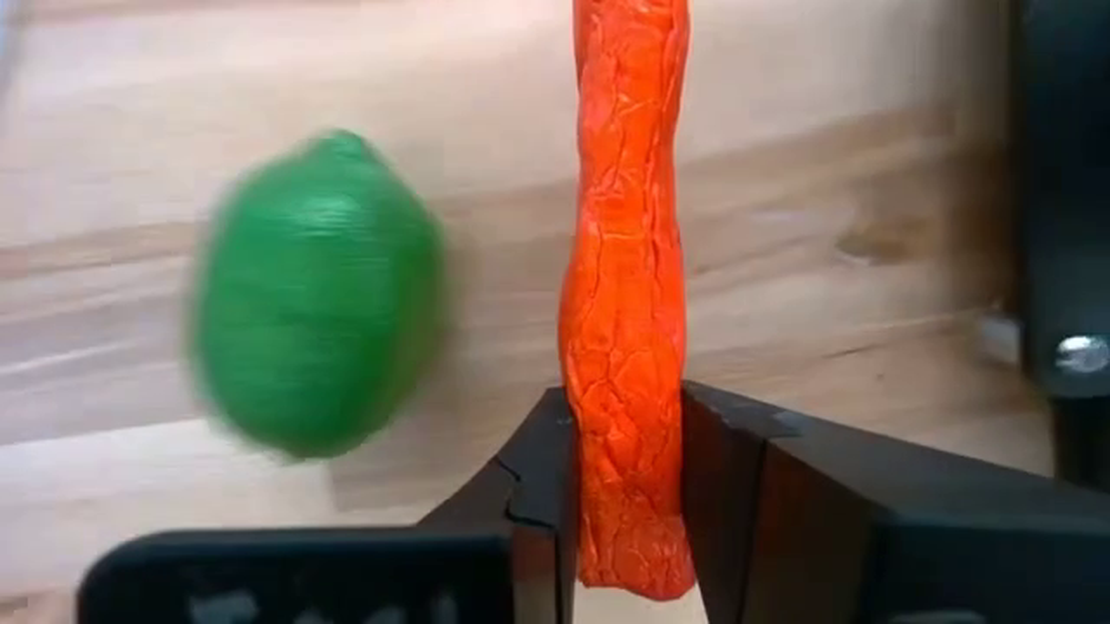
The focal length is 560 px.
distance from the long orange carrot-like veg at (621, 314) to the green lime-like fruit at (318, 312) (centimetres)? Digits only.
5.6
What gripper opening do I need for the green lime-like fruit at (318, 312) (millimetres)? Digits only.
56
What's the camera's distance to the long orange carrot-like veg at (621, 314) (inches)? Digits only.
3.6
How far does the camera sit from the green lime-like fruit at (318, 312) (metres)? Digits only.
0.104
